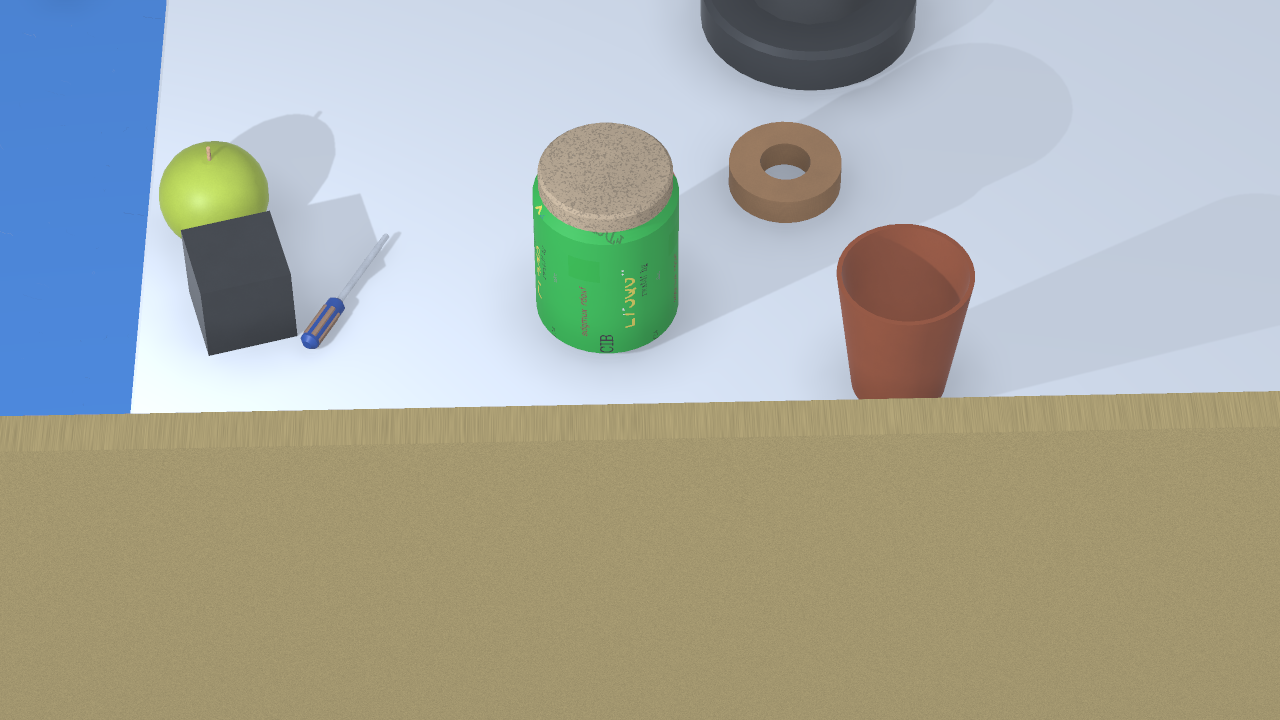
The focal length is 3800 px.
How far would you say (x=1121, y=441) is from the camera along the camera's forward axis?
1627 mm

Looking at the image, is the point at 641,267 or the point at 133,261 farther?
the point at 133,261

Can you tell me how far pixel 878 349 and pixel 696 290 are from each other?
165 millimetres

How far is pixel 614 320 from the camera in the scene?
7.510 ft

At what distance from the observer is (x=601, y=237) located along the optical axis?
2.239 metres

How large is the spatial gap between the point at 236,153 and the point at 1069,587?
0.819 m

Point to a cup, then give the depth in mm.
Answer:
(903,309), 2298 mm

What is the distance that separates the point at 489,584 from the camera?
1691mm

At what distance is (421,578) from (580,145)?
2.048ft

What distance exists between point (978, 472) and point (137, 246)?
1.754 metres

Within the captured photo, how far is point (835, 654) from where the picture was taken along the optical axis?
1735 mm

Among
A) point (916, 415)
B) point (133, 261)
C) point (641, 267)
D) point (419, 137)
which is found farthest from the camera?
point (133, 261)

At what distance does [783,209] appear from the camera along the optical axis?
7.816ft

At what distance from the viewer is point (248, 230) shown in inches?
91.03

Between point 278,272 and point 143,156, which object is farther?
point 143,156

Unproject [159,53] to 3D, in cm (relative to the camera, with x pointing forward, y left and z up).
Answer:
(344.8, 43.7, 27.8)

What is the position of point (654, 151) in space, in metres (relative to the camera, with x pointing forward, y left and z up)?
(2.262, -0.009, 0.124)

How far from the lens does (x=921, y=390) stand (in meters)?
2.264

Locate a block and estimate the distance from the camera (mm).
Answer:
(239, 283), 2283 mm
